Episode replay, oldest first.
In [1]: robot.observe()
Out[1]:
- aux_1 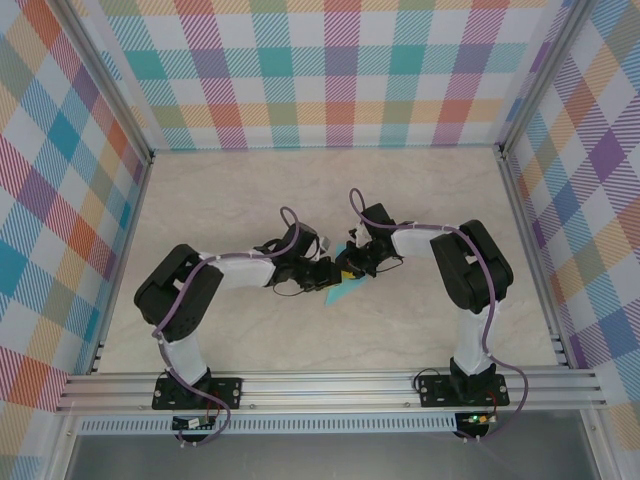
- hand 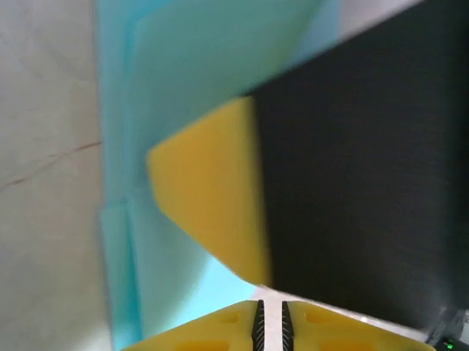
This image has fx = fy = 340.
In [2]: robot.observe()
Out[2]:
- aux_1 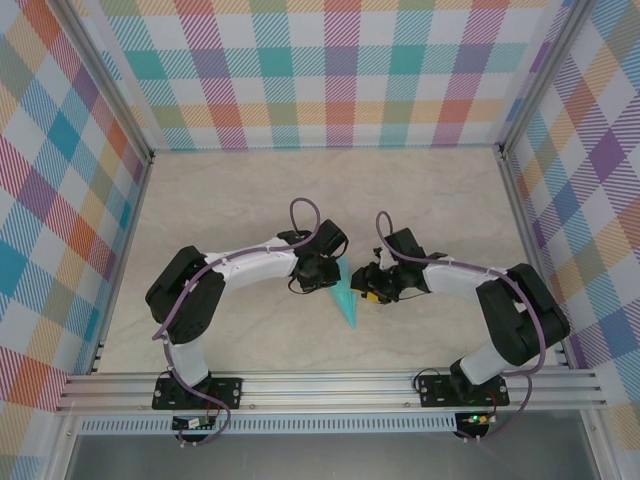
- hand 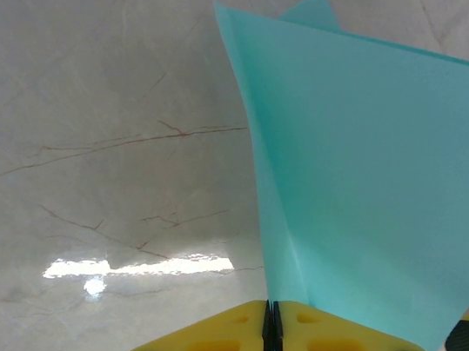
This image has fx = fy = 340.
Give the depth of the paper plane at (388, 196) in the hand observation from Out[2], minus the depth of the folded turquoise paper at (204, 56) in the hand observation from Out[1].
0.034 m

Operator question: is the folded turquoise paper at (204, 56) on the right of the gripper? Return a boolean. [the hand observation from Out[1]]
False

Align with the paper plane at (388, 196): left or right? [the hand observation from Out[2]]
Right

